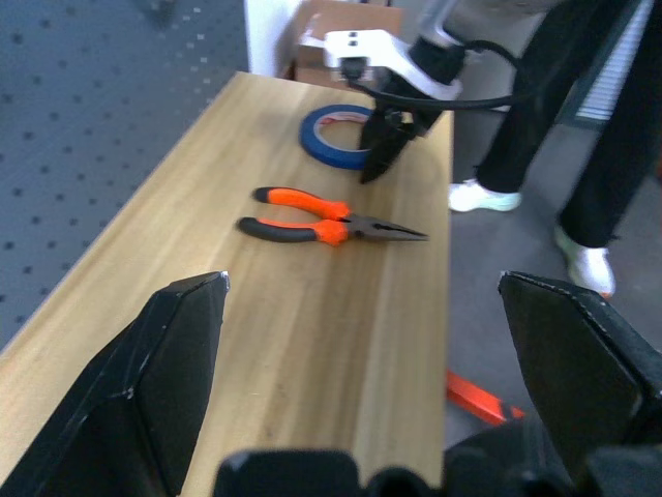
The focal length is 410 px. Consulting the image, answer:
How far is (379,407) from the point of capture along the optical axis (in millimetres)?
263

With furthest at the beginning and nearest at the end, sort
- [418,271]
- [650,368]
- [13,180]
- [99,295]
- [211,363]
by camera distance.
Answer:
[418,271] > [99,295] > [13,180] > [211,363] > [650,368]

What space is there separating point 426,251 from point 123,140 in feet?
0.896

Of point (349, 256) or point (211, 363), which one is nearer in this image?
point (211, 363)

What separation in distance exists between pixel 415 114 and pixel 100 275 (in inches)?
11.01

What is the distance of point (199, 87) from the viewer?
451mm

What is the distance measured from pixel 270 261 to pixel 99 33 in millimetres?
204

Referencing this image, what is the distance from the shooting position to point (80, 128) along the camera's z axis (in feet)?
0.929

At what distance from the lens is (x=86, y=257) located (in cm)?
31.2

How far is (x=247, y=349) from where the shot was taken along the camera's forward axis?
28.2cm

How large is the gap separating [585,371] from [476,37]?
1.012 ft

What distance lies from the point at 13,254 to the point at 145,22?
210 millimetres

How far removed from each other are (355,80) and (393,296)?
176 millimetres

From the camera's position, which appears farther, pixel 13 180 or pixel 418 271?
pixel 418 271

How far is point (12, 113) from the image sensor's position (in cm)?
23.1

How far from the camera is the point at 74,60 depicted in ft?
0.874

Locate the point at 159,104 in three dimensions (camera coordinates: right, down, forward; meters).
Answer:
(-0.160, -0.137, 0.378)

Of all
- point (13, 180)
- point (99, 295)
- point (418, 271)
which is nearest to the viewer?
point (13, 180)

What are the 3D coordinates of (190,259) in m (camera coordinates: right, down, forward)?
(-0.112, 0.007, 0.325)

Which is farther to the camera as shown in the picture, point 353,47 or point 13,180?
point 353,47

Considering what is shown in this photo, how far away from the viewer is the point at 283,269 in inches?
13.02

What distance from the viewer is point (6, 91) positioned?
22.5 cm

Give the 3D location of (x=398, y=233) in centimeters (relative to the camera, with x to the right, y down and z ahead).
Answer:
(5.9, -1.5, 35.7)
